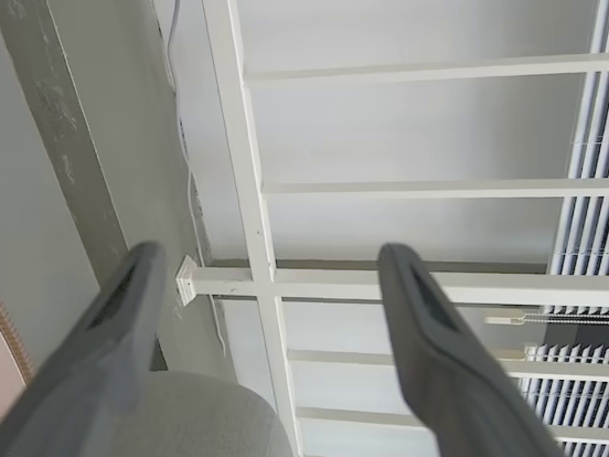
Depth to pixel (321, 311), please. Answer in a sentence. In camera coordinates, pixel (321, 311) has a depth of 127.3 centimeters.
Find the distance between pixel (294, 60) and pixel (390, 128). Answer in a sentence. Between pixel (294, 60) and pixel (390, 128), the distance is 22.6 centimeters.
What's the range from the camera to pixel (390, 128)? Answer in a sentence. The scene depth at pixel (390, 128) is 106.0 centimeters.
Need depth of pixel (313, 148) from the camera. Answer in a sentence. Pixel (313, 148) sits 110.3 centimeters from the camera.
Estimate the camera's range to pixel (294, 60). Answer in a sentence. Pixel (294, 60) has a depth from the camera of 100.3 centimeters.
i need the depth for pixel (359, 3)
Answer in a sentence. Measured from the camera, pixel (359, 3) is 93.5 centimeters away.
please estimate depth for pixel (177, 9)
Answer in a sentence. Pixel (177, 9) sits 91.1 centimeters from the camera.
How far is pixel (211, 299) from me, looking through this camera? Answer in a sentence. From the viewpoint of this photo, pixel (211, 299) is 118.8 centimeters away.
